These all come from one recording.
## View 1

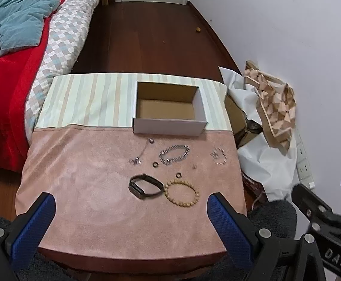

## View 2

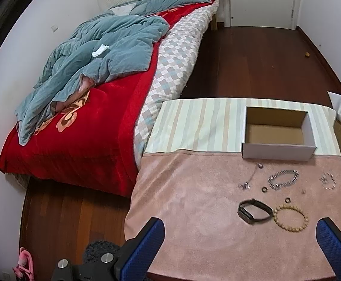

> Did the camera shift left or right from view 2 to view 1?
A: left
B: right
B
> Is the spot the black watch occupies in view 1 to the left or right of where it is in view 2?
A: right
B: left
B
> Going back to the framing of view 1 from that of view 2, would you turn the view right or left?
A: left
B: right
B
